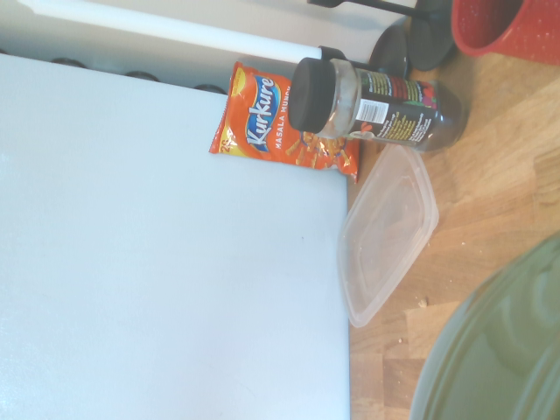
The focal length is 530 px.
Operator: Find the orange snack bag. Give the pixel, then the depth in meters.
Robot: (272,122), 0.650 meters
Operator: Find a dark-capped spice jar. Give the pixel, then the depth in meters.
Robot: (377,105), 0.454 meters
